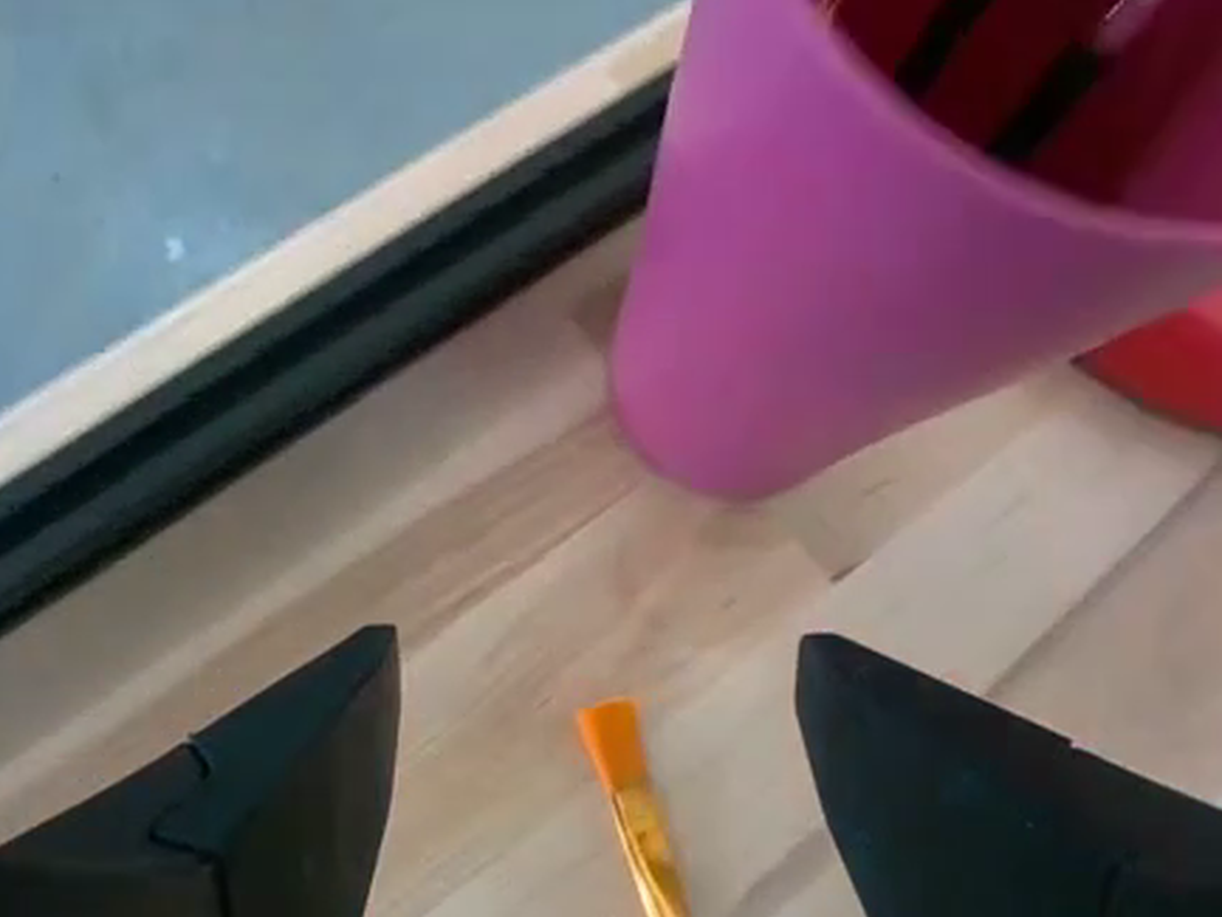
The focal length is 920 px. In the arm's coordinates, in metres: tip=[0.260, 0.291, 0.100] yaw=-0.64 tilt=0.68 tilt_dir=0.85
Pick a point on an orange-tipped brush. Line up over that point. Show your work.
Orange-tipped brush: pixel (636, 845)
Spot straight below the gripper: (544, 732)
Error right in the image ≈ 0.018 m
Error up in the image ≈ -0.022 m
Image right, in the arm's axes = (cos(yaw), sin(yaw)) = (cos(-0.64), sin(-0.64)) = (0.802, -0.597)
Image up, in the arm's axes = (-sin(yaw), cos(yaw)) = (0.597, 0.802)
Move = error right × image right + error up × image up = 0.018 × (0.802, -0.597) + (-0.022) × (0.597, 0.802) = (0.001, -0.028) m
Goal = tip + move = (0.260, 0.291) + (0.001, -0.028) = (0.261, 0.263) m
Distance to move = √(0.001² + (-0.028)²) = 0.028 m
Lined up to begin with (within 0.02 m)? 0.028 ≥ 0.02, so no
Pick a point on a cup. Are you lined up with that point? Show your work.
Cup: pixel (935, 201)
Spot straight below the gripper: (544, 732)
Error right in the image ≈ 0.028 m
Error up in the image ≈ 0.040 m
Image right, in the arm's axes = (cos(yaw), sin(yaw)) = (cos(-0.64), sin(-0.64)) = (0.802, -0.597)
Image up, in the arm's axes = (-sin(yaw), cos(yaw)) = (0.597, 0.802)
Move = error right × image right + error up × image up = 0.028 × (0.802, -0.597) + 0.040 × (0.597, 0.802) = (0.046, 0.015) m
Goal = tip + move = (0.260, 0.291) + (0.046, 0.015) = (0.306, 0.306) m
Distance to move = √(0.046² + 0.015²) = 0.048 m
Lined up (within 0.02 m)? 0.048 ≥ 0.02, so no
